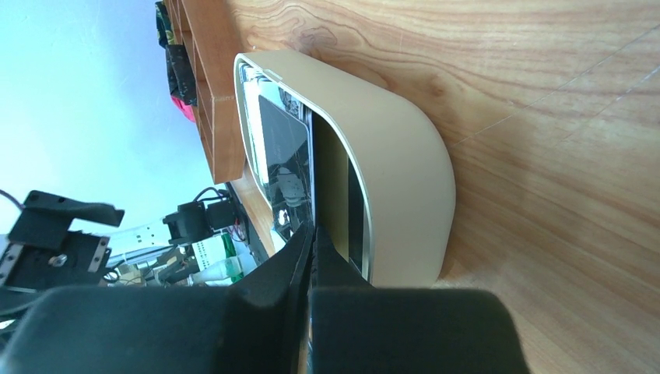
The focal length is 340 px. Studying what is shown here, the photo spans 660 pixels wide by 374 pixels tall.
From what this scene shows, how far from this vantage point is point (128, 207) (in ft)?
3.178

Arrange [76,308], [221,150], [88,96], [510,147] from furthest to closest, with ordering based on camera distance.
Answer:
[88,96] → [221,150] → [510,147] → [76,308]

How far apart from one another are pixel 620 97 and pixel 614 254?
1.54 inches

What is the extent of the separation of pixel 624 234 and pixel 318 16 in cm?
17.8

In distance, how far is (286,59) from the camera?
186 millimetres

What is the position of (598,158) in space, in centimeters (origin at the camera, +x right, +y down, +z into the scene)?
(6.7, -0.7, 8.2)

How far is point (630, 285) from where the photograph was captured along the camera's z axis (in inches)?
3.28

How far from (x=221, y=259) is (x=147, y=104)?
0.641 m

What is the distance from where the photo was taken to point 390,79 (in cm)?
15.0

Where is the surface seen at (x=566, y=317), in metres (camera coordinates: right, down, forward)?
(0.073, 0.040, 0.101)

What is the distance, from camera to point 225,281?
1.200 metres

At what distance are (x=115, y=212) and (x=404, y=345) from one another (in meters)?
0.426

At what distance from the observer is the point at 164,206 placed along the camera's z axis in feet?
3.336

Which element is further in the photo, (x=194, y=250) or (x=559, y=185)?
(x=194, y=250)

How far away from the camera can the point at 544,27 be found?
8.6 centimetres

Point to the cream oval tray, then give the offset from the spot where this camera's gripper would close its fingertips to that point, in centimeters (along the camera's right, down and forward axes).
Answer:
(397,171), offset (2.9, -2.4, -3.8)

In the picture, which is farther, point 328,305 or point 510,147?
point 510,147

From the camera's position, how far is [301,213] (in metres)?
0.169
